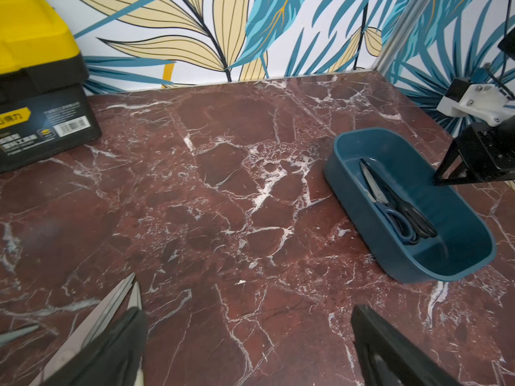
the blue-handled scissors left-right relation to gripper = Right
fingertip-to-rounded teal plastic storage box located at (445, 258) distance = 40.2 cm
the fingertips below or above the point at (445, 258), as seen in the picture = Below
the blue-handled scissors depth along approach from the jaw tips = 22.9 cm
